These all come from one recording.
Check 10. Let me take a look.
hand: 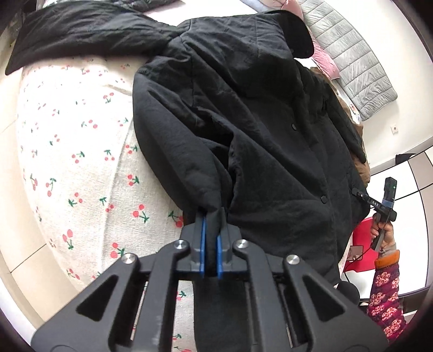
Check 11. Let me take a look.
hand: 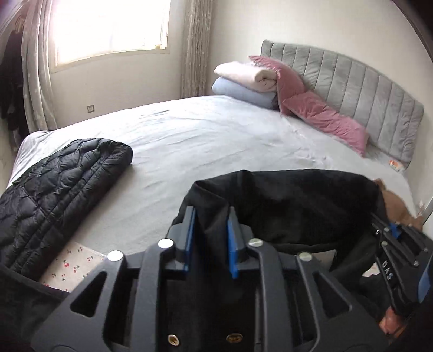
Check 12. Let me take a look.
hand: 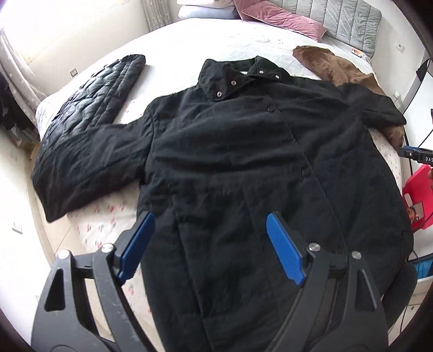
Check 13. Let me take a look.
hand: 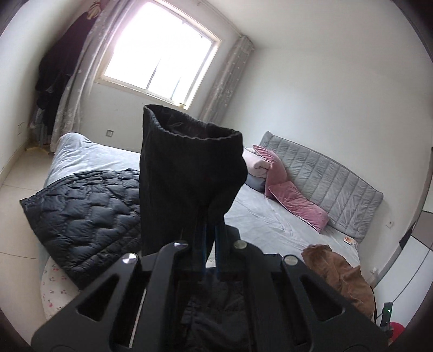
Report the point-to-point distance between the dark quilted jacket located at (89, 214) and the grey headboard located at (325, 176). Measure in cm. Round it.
198
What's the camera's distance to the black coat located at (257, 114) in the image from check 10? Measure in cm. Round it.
21
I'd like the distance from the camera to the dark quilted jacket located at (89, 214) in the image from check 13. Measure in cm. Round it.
31
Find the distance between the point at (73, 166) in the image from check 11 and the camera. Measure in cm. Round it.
31
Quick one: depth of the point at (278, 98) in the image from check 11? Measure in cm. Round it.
106
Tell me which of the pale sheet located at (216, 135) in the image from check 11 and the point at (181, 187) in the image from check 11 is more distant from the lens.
pale sheet located at (216, 135) in the image from check 11
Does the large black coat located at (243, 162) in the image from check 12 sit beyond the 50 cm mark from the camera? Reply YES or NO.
NO
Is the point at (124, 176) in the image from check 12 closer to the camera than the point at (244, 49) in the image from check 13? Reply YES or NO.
YES
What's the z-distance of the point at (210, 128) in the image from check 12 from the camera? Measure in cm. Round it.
30
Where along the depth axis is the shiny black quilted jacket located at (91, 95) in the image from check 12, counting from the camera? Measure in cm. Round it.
43
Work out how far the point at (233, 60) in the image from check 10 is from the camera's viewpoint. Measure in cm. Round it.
19
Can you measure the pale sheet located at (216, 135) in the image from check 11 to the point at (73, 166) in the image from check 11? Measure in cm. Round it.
52
